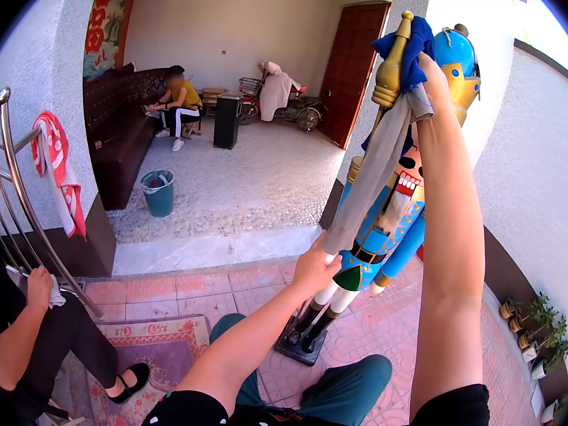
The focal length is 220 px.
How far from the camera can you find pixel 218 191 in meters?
1.727

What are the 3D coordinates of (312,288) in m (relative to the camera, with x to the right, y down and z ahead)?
(0.055, 0.144, 0.398)

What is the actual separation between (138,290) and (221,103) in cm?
193.3

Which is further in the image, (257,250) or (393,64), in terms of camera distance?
(257,250)

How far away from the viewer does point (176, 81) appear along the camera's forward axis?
1970 millimetres

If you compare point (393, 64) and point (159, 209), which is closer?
point (393, 64)

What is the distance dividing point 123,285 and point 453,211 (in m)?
1.322

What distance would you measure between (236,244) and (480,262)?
1.273 metres

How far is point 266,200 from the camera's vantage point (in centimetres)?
175.0

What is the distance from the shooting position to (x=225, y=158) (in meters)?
2.185

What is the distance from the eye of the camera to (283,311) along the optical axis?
1.217ft

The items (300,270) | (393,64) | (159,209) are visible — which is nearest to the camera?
(393,64)

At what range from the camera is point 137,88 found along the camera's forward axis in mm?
2333

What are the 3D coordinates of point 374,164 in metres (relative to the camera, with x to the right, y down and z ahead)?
(0.114, -0.062, 0.255)

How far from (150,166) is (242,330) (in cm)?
203.8

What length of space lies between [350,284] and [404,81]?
0.477m

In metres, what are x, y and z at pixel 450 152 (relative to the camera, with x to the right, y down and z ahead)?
(0.190, -0.072, 0.190)

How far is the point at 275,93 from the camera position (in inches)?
100.50

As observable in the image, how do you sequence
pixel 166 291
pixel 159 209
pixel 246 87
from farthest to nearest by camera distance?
pixel 246 87 → pixel 159 209 → pixel 166 291

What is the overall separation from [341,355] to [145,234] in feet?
4.395

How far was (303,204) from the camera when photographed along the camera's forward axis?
1.807 m

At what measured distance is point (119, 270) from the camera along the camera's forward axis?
3.134ft

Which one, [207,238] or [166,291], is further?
[207,238]
